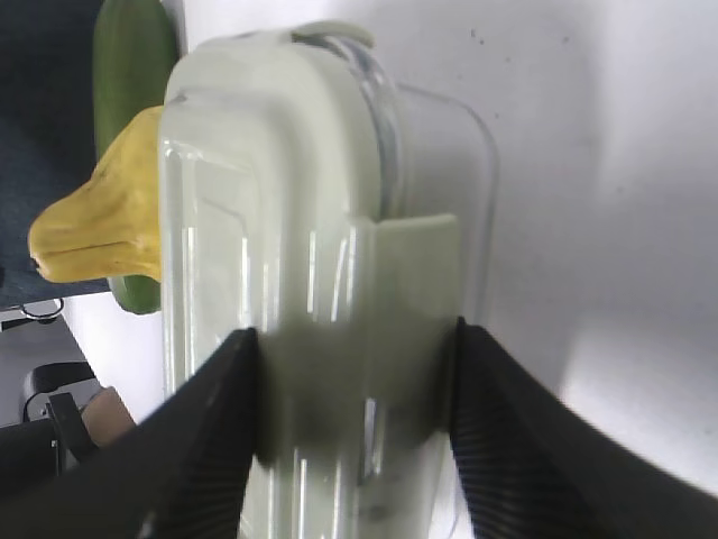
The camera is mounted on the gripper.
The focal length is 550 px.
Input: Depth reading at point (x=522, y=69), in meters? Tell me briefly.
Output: 0.129 m, roughly.
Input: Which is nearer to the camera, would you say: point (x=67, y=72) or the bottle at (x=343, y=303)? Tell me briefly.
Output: I can't spot any bottle.
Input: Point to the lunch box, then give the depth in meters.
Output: (x=282, y=168), 0.098 m
